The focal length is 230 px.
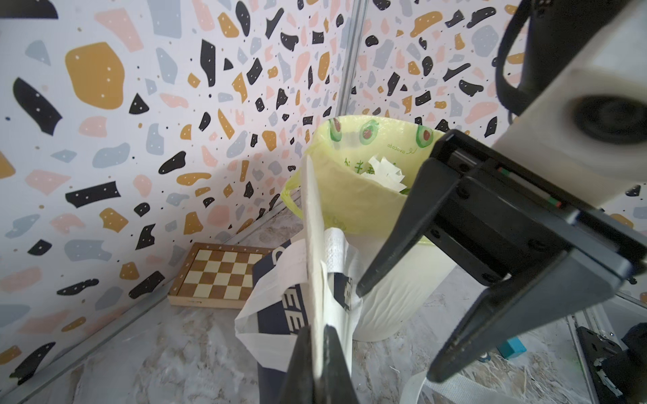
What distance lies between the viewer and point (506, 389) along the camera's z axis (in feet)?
1.25

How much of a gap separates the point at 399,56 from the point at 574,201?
68.4cm

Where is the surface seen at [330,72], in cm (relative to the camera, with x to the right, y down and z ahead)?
(3.1, -37.8, 66.3)

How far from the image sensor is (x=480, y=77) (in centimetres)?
57.1

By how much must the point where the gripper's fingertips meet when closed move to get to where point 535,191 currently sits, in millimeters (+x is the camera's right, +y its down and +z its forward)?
(101, -59, 10)

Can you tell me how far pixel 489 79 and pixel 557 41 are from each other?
57.7cm

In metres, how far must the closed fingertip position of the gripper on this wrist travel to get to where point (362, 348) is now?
0.35

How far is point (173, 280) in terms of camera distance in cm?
44.6

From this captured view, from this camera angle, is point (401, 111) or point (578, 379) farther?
point (401, 111)

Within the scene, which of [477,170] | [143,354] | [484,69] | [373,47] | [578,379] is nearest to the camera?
[477,170]

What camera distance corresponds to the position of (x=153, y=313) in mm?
391

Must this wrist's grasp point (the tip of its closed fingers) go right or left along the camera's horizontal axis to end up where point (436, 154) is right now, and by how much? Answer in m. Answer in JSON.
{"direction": "right", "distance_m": 0.067}

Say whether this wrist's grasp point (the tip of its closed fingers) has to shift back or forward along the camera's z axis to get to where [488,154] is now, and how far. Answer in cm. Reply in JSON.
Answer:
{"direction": "forward", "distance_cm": 2.2}

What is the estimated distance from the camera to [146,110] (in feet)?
1.01

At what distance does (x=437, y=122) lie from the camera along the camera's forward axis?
65.7cm

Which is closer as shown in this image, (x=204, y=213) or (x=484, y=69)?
(x=204, y=213)

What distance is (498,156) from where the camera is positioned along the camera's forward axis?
0.376ft

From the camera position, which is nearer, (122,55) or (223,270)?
(122,55)

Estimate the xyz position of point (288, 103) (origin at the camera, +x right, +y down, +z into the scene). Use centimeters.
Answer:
(-7.9, -25.0, 57.0)

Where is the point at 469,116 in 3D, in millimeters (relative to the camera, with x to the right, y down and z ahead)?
(406, -237, 613)

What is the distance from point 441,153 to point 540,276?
0.229 ft

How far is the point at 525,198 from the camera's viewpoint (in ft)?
0.34

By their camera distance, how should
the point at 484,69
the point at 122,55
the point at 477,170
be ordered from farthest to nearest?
the point at 484,69 > the point at 122,55 > the point at 477,170

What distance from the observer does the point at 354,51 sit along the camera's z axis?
67.1cm

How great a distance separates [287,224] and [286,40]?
0.40 metres

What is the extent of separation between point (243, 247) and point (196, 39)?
0.35 meters

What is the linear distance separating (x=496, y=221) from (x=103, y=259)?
0.45m
